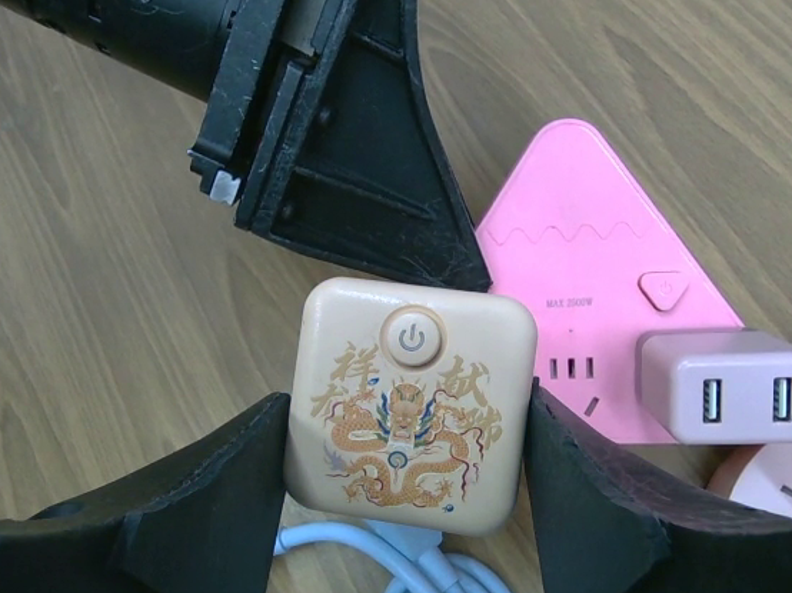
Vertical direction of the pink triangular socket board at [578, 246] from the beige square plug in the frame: up
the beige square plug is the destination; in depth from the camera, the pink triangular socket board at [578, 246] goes closer
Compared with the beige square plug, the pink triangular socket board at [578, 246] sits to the right in the photo.
